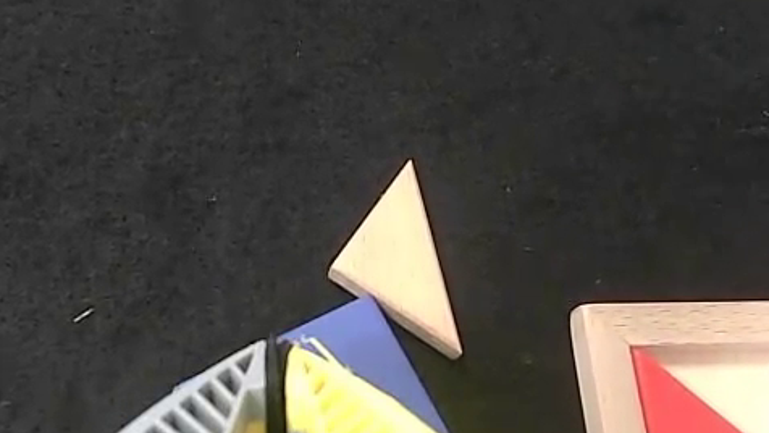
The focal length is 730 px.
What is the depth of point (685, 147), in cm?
19.5
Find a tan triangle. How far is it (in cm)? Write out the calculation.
Position in the image: (390, 259)
Endpoints: (338, 283), (437, 258)
Size in pixels = √((437 − 338)² + (283 − 258)²) = 102 px
Physical size ≈ 2.4 cm
Distance from the camera = focal length × physical size ÷ size in pixels = 730 × 2.4 ÷ 102 = 17.2 cm
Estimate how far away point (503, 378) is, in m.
0.167
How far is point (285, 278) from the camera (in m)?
0.173
